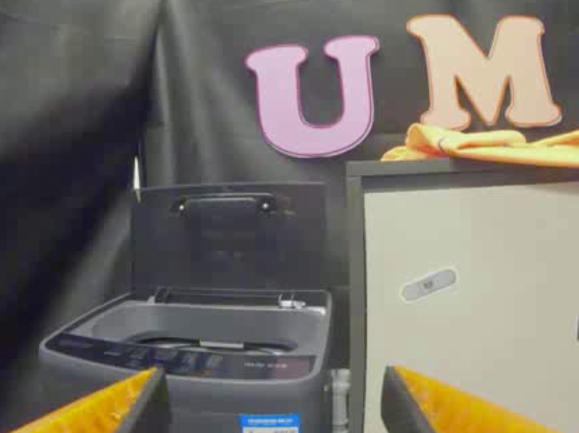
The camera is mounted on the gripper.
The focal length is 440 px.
Tip to tip, the washing machine lid at 226,238 measures about 33.9 cm.
